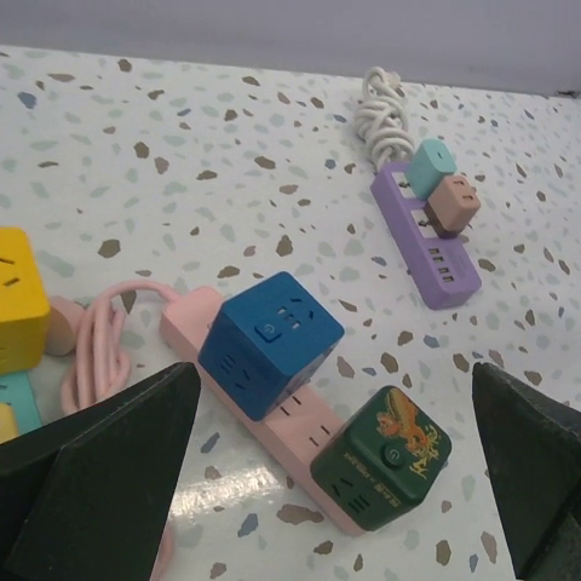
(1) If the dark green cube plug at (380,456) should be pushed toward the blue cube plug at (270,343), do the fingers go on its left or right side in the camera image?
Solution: right
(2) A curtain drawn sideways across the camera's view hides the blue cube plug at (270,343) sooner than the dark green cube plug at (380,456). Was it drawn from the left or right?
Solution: left
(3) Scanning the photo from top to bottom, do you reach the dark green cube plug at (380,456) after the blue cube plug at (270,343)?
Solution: yes
